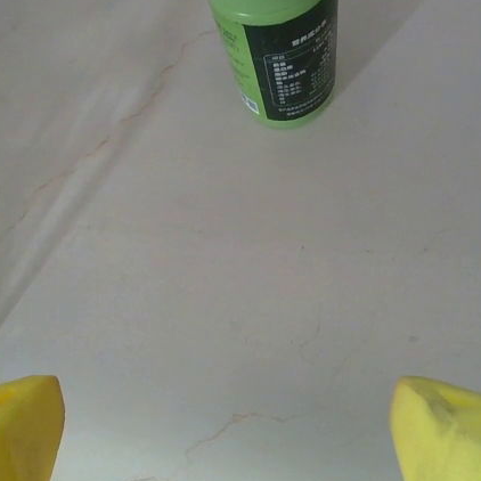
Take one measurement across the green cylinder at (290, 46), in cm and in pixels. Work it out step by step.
Actual span ≈ 4.7 cm
Opposite edges: (225, 46), (335, 46)
Apparent span = 335 − 225 = 110 px
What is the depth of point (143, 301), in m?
0.23
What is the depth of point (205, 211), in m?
0.23
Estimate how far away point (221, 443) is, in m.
0.20
